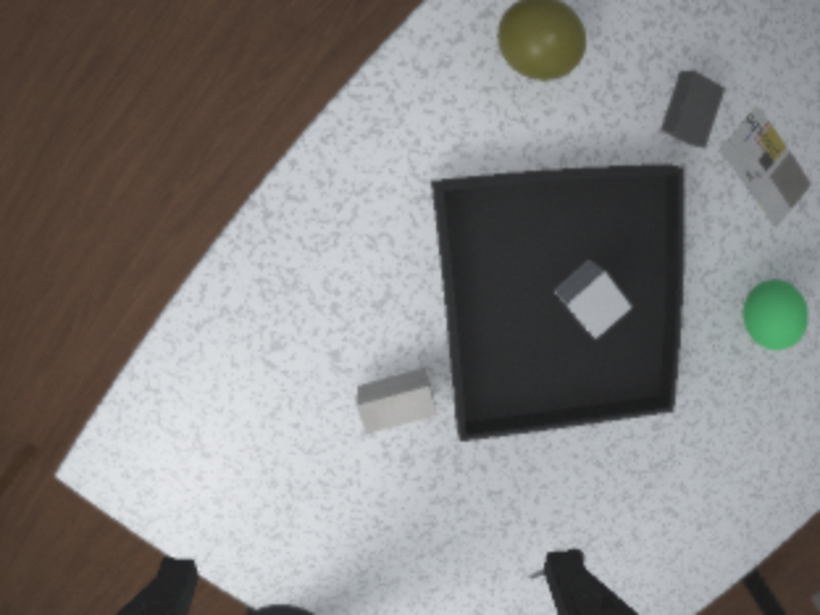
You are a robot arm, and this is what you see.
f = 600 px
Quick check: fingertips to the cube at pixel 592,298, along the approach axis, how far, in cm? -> 25 cm.
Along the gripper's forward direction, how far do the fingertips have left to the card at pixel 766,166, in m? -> 0.29 m.
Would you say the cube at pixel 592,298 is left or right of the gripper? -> Right.
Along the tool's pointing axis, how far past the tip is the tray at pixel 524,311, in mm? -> 289 mm.
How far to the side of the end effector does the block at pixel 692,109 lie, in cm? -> Right by 23 cm.
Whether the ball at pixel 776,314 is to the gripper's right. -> Yes.
